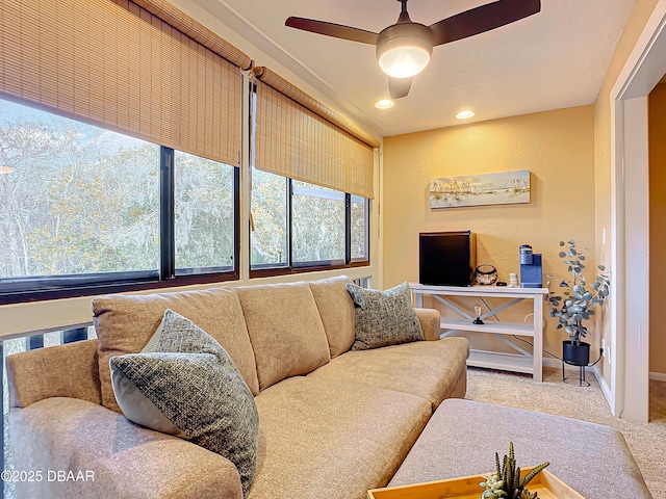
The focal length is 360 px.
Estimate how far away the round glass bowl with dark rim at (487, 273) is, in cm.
373.6
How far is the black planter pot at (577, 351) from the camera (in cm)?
295.3
